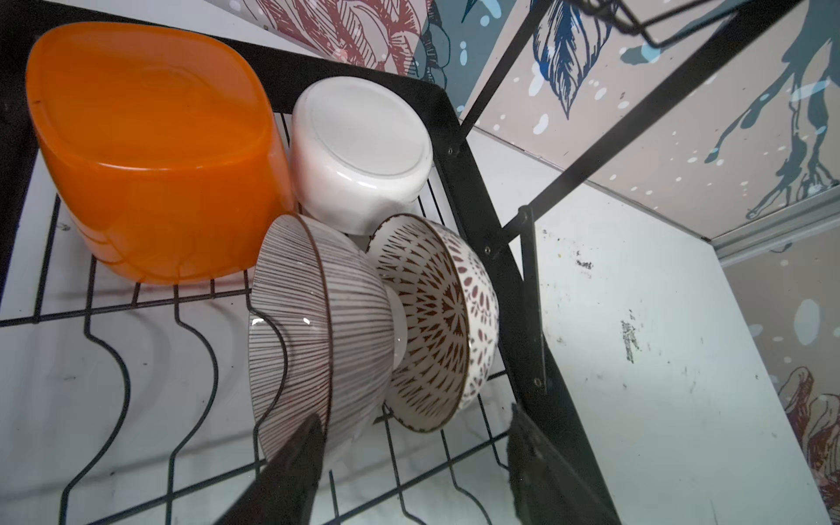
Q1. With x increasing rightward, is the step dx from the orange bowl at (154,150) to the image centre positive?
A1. yes

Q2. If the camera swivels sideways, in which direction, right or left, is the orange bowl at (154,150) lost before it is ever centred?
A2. right

